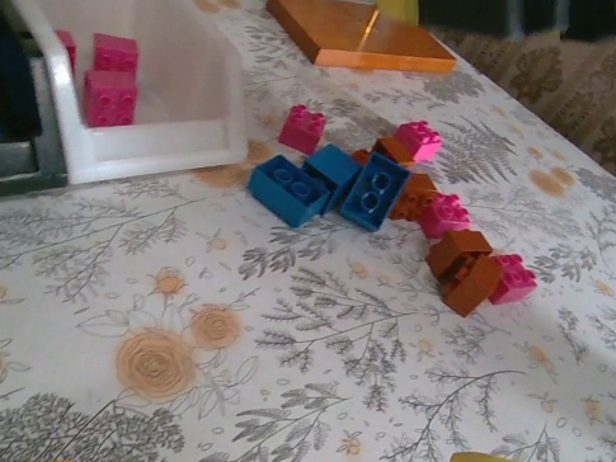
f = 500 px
If a sheet slid horizontally across the camera's lens and covered the blue brick located at (288, 189) before the brown brick located at (466, 269), which side did it come in from, right or left? Format: JSON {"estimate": "left"}
If this photo were placed immediately to the left of another photo, would the brown brick located at (466, 269) be closer to the join than to this photo's outer edge? Format: JSON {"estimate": "yes"}
Trimming the image from the top edge downward, which of the legos or the brown brick located at (466, 269) stays visible longer? Format: JSON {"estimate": "the brown brick"}
If this photo were flipped upside down, would the legos appear below the brown brick located at (466, 269)? Format: JSON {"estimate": "yes"}
